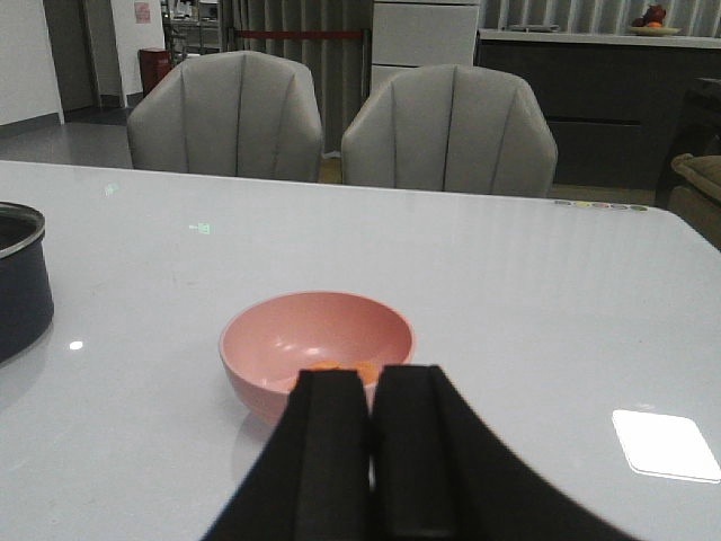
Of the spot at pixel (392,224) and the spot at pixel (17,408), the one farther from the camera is the spot at pixel (392,224).
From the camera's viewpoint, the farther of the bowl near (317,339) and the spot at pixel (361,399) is the bowl near (317,339).
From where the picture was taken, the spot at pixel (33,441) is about 0.365 m away.
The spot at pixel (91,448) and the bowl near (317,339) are 0.173 m apart.
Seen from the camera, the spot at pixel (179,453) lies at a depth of 0.359 m.
